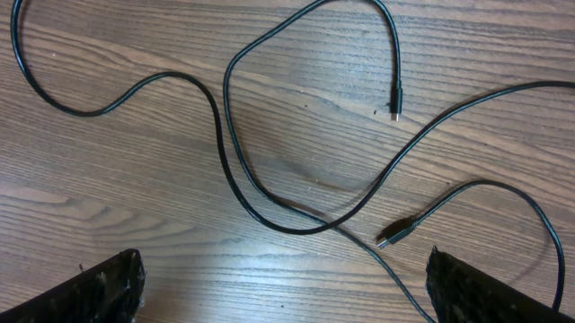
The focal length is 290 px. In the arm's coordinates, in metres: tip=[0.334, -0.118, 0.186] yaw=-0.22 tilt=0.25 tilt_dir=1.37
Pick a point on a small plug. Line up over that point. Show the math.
Small plug: at (398, 230)
Spot straight below the gripper: (288, 156)
Error right in the picture ≈ 0.112 m
Error up in the picture ≈ -0.072 m
Picture right, in the arm's axes = (cos(yaw), sin(yaw)) = (cos(-0.22), sin(-0.22)) = (0.976, -0.218)
Picture up, in the arm's axes = (-sin(yaw), cos(yaw)) = (0.218, 0.976)
Move = error right * picture right + error up * picture up = 0.112 * (0.976, -0.218) + (-0.072) * (0.218, 0.976) = (0.094, -0.095) m
New position = tip + move = (0.334, -0.118) + (0.094, -0.095) = (0.428, -0.213) m
Length of the move = sqrt(0.094^2 + (-0.095)^2) = 0.134 m
Lined up already (within 0.02 m)? 0.134 >= 0.02, so no
